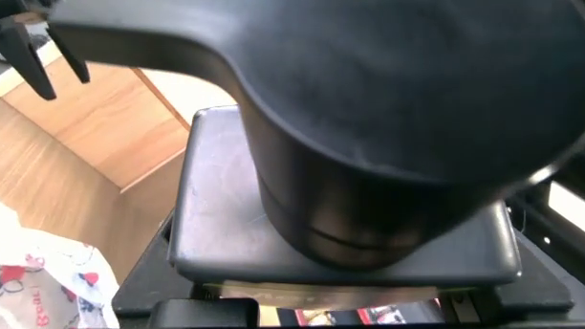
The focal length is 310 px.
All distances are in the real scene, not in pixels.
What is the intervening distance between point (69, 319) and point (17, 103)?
47.5 cm

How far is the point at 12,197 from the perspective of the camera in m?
0.526

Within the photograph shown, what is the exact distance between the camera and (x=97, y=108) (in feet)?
2.302

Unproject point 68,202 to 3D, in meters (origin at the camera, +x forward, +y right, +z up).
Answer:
(0.630, -0.459, -0.077)

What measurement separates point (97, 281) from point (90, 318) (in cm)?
5.7

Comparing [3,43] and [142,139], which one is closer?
[3,43]

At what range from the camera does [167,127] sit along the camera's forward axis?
0.757 meters

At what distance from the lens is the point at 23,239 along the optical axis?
1.440ft

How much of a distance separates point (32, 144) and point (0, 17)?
474 mm

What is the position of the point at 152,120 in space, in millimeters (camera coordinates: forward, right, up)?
(740, -335, 107)

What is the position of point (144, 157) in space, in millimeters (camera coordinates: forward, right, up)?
(783, -373, 19)

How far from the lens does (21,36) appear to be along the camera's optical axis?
0.268 m

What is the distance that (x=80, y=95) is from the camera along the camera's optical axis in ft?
2.229

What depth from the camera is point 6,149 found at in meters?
0.565

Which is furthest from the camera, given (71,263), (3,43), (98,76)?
(98,76)

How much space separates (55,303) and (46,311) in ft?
0.060

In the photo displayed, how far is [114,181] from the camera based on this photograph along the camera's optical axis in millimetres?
799

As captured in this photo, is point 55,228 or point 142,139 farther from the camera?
point 142,139

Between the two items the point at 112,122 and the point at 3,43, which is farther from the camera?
the point at 112,122

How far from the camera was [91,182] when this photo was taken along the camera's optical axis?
72.6cm

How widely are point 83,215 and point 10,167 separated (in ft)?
0.506

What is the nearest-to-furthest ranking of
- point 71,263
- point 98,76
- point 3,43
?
point 3,43
point 71,263
point 98,76
